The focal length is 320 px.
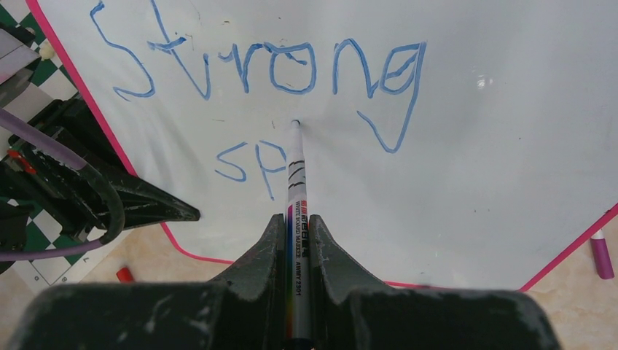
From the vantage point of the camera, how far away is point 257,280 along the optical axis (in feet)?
0.246

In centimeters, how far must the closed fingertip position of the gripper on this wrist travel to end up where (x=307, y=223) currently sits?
2.3

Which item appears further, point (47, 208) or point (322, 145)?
point (47, 208)

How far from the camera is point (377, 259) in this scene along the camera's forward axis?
0.290 m

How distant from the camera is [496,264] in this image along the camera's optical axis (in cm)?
26.7

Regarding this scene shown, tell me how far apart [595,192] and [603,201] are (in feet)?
0.038

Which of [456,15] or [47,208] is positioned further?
[47,208]

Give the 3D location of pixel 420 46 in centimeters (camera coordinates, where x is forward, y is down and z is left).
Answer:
(14.6, -6.1, -5.2)

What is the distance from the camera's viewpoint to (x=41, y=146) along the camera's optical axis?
0.499 feet

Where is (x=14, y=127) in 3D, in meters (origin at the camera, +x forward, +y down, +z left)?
(0.144, -0.023, 0.136)

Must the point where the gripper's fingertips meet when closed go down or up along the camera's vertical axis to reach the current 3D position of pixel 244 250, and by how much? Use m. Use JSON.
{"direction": "down", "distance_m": 0.052}

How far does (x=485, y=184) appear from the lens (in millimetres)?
202

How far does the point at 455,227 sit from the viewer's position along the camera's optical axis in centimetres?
24.0

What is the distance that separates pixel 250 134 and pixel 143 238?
24.8 centimetres

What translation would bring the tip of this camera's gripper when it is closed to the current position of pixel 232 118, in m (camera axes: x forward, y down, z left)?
(0.045, -0.057, 0.043)

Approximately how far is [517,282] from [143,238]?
393 mm

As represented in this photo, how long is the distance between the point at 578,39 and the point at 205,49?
172 mm

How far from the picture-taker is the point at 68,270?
1.222 feet

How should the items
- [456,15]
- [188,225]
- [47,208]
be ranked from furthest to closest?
1. [188,225]
2. [47,208]
3. [456,15]

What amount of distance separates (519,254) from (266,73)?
241 mm

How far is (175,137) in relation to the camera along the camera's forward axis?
213 mm

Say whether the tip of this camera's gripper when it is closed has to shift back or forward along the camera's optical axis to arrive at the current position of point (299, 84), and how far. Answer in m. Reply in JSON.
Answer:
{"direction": "forward", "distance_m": 0.021}

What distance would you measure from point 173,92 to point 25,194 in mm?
166

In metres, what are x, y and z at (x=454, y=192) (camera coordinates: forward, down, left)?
(0.212, 0.010, -0.098)

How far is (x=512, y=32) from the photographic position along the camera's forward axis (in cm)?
13.6

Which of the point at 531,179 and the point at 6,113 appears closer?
the point at 6,113

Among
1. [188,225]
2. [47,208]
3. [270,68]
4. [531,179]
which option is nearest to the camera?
[270,68]
